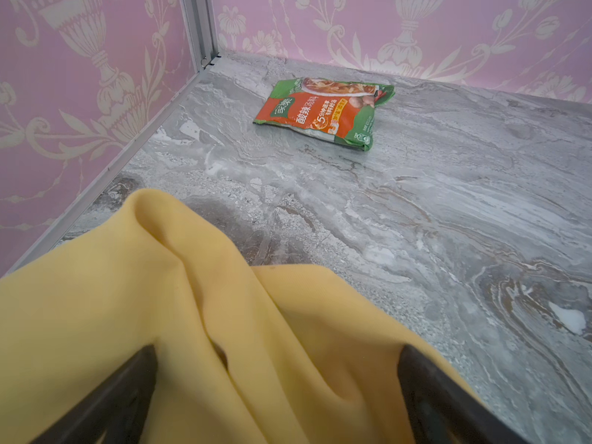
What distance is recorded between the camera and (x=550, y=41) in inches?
13.90

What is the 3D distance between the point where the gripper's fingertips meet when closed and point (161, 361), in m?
0.045

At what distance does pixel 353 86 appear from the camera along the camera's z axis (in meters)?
0.291

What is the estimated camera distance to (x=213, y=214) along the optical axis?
0.211 metres

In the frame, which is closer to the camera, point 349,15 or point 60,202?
point 60,202

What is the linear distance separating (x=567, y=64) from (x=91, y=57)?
1.978 ft

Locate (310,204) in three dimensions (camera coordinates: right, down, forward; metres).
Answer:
(0.012, -0.015, 0.226)

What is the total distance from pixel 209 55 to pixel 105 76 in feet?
0.684

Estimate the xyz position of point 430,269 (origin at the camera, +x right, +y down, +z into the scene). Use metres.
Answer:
(0.102, 0.034, 0.200)

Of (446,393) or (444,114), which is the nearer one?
(446,393)

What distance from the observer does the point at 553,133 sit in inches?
12.58

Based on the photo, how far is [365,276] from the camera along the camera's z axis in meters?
0.192

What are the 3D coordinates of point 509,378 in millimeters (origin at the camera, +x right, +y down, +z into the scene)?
(128, 89, 163)

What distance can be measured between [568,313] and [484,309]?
2.31 inches

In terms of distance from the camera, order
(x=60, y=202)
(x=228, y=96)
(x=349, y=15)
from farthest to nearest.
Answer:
1. (x=349, y=15)
2. (x=228, y=96)
3. (x=60, y=202)

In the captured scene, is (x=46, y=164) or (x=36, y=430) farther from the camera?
(x=46, y=164)

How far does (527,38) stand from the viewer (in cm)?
35.5

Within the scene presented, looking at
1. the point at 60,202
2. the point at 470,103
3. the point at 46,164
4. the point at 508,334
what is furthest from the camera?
the point at 470,103

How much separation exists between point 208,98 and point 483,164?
1.069ft

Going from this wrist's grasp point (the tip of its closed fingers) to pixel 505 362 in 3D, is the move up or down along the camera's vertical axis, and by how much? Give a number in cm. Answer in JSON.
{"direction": "down", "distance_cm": 3.2}

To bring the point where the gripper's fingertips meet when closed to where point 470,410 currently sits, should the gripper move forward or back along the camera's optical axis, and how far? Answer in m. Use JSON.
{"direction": "back", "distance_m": 0.026}

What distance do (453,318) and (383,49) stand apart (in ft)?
1.248

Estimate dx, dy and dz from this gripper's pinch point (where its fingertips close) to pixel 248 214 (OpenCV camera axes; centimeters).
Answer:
(-3.4, -5.6, 12.0)

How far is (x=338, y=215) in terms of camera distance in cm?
22.3

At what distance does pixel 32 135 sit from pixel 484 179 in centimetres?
43.4

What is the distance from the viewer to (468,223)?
9.03 inches

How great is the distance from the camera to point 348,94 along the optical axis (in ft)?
0.921
